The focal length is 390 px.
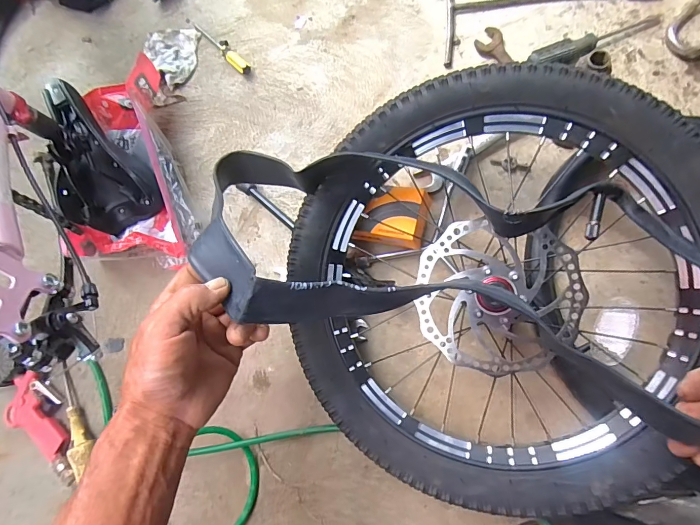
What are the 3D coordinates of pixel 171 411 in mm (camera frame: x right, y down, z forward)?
(-128, 106, 279)

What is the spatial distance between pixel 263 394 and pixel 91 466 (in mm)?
262

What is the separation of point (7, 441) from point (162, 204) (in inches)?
16.40

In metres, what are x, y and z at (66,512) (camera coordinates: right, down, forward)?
(-0.177, 0.156, 0.244)

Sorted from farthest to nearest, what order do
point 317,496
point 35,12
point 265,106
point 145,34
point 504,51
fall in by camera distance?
1. point 35,12
2. point 145,34
3. point 265,106
4. point 504,51
5. point 317,496

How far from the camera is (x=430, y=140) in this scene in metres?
0.420

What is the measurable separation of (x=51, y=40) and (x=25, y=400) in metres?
0.674

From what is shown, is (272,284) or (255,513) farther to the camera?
(255,513)

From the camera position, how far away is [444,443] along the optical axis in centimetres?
42.0

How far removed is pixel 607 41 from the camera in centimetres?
54.5

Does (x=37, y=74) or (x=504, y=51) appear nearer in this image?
(x=504, y=51)

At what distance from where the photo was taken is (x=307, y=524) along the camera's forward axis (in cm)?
47.1

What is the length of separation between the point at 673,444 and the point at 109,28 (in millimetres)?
1014

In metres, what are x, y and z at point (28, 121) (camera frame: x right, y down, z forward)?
(-0.394, -0.172, 0.479)

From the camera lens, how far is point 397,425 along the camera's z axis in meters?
0.427

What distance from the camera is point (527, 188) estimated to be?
0.514 metres

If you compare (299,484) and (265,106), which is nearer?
(299,484)

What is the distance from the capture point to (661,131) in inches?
13.67

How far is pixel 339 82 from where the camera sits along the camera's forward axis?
59.6 cm

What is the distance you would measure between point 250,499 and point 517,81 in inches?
21.92

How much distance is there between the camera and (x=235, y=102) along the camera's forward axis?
628mm

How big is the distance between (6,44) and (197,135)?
551 mm

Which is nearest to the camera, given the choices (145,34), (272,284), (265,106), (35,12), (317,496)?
(272,284)
